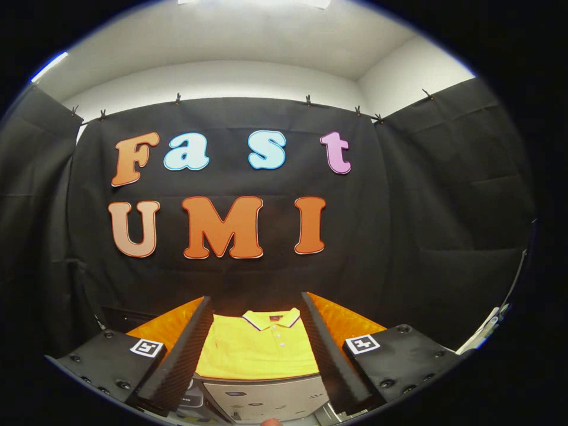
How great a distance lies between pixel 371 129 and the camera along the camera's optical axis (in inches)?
47.36

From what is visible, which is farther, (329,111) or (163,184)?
(329,111)

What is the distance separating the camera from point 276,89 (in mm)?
1114

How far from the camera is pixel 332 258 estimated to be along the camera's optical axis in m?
1.017

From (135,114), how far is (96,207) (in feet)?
2.445

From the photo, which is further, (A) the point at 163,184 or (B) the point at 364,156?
(B) the point at 364,156

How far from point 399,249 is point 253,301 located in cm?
98.7

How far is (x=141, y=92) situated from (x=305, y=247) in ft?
5.853

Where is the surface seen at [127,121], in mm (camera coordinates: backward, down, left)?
(-769, -708, 981)

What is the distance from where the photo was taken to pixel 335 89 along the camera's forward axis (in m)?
1.263

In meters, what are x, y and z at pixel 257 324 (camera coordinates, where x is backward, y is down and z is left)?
(-0.463, 0.375, 0.066)

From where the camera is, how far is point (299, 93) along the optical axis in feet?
3.801

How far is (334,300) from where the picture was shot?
1.008 m

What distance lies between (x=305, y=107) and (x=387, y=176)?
2.534 feet

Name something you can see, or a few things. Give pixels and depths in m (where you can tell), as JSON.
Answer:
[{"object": "washing machine", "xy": [267, 400]}, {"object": "yellow polo shirt", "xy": [257, 355], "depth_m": 0.343}]

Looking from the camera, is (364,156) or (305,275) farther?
(364,156)

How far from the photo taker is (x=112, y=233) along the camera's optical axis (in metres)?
0.717

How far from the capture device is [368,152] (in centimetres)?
115.7
